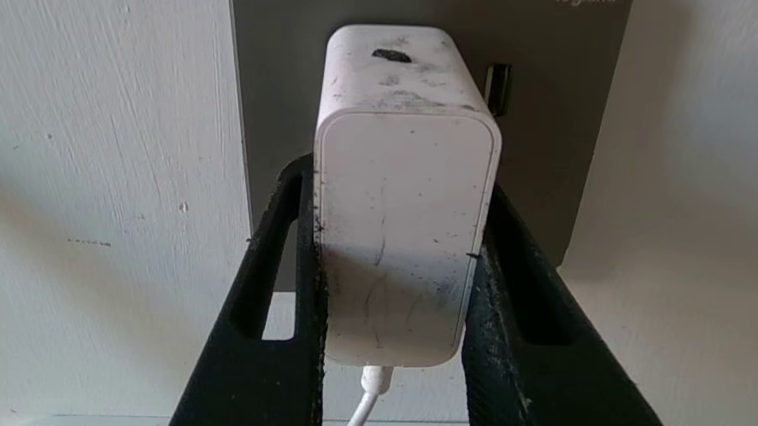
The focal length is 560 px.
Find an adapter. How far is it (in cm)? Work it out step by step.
Pixel: (405, 226)
Edges: (315, 193), (489, 199)
Apparent size = √((489 − 315)² + (199 − 193)²) = 174 px
Actual size ≈ 2.9 cm
Depth = focal length × actual size / apparent size = 560 × 2.9 / 174 = 9.3 cm
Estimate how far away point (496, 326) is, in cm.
8.3
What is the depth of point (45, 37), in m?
0.133
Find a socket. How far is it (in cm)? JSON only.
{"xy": [285, 30], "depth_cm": 12.2}
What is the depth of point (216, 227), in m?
0.159
